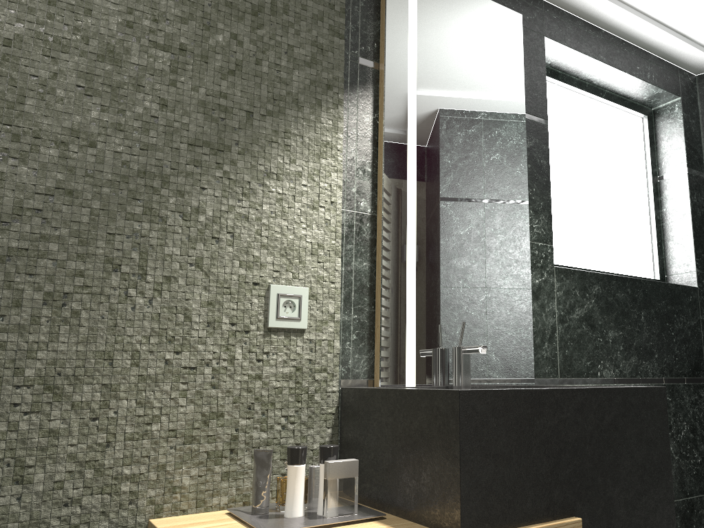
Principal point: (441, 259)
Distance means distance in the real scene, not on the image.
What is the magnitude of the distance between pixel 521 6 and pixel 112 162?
186cm

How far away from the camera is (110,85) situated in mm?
1638

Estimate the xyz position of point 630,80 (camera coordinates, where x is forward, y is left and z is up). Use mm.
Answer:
(3155, -988, 942)

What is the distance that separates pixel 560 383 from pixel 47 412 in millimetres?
1756

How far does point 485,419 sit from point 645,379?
160 centimetres

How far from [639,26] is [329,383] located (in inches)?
92.2

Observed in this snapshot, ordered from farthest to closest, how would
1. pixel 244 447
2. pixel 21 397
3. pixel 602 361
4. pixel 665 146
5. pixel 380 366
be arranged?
pixel 665 146 > pixel 602 361 > pixel 380 366 > pixel 244 447 > pixel 21 397

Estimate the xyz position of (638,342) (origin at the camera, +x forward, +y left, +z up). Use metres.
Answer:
(2.78, -0.91, -0.39)

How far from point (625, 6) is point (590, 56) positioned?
0.90 feet

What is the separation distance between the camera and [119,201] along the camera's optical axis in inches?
63.1

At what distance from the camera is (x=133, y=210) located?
162 cm

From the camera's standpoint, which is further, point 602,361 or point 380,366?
point 602,361

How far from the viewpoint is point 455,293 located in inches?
84.7

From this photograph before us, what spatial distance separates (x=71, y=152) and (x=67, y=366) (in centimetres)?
55

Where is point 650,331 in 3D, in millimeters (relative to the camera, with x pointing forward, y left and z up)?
(2851, -990, -343)

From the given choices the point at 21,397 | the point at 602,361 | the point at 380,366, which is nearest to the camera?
the point at 21,397

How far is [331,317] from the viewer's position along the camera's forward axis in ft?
6.25

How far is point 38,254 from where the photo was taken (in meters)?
1.48

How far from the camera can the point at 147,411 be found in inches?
61.5

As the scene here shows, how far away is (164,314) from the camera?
5.32 feet

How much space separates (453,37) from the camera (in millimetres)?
2350

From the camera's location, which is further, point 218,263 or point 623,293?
point 623,293

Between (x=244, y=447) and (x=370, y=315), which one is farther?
(x=370, y=315)
